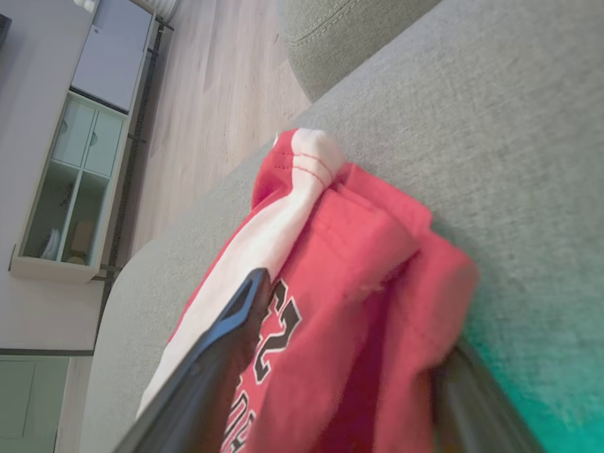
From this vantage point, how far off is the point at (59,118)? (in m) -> 1.783
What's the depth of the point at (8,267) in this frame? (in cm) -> 168.3
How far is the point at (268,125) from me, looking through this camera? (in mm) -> 992
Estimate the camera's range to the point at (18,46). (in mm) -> 2030
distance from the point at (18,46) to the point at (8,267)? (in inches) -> 54.4
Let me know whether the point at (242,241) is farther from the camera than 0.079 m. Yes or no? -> yes
